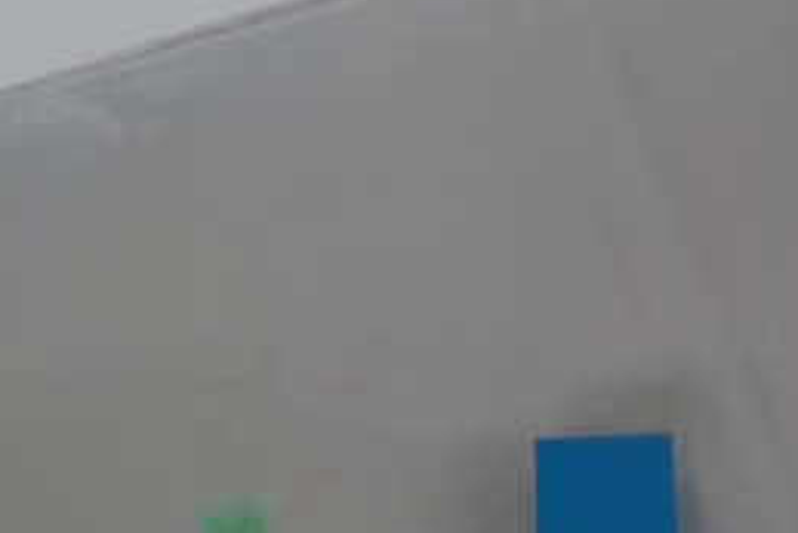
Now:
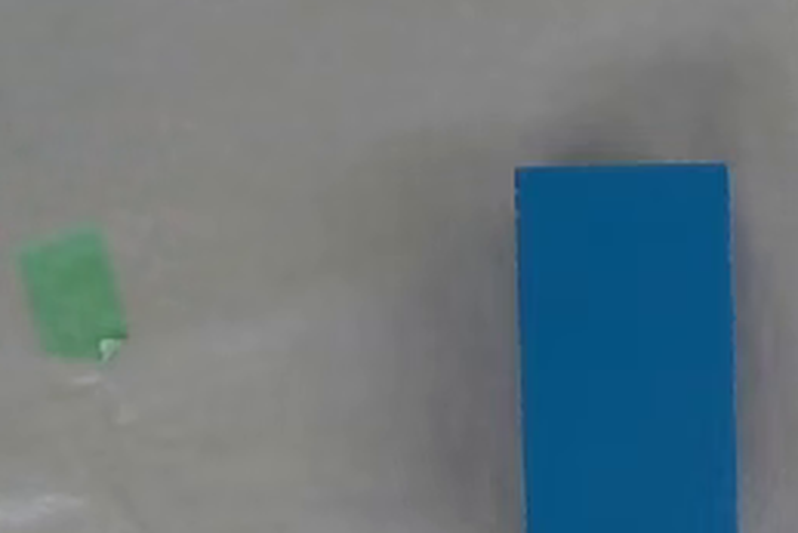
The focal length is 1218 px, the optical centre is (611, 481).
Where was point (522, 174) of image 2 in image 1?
[539, 443]
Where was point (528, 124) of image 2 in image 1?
[549, 427]
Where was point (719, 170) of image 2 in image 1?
[666, 437]
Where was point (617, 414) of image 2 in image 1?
out of view
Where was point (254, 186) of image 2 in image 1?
[365, 469]
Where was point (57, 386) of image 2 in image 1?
out of view
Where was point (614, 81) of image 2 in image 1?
[606, 399]
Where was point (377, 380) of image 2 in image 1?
out of view
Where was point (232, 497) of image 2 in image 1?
out of view
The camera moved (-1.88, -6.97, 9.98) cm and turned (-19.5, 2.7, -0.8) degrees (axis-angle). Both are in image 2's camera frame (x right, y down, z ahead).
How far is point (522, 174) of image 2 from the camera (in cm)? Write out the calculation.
Same point in image 1: (539, 443)
Lens distortion: small
Without the rotation = (539, 443) rotated by (19.5, -2.7, 0.8) degrees = (477, 4)
Disparity in y = 4 - 174 = -170 px
Pixels from centre = 4 - 481 = -477 px
Depth = (focal length × move down - pixels from centre × move ahead) / disparity = (1218 × (-6.97) - (-477) × 9.98) / (-170) = (-8489.46 - (-4760.46)) / (-170) = -3729 / (-170) = 21.9 cm
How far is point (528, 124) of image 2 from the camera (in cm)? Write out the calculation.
Same point in image 1: (549, 427)
Lens distortion: small
Without the rotation = (549, 427) rotated by (19.5, -2.7, 0.8) degrees = (487, -15)
Disparity in y = -15 - 124 = -139 px
Pixels from centre = -15 - 481 = -496 px
Depth = (focal length × move down - pixels from centre × move ahead) / disparity = (1218 × (-6.97) - (-496) × 9.98) / (-139) = (-8489.46 - (-4950.08)) / (-139) = -3539.38 / (-139) = 25.5 cm
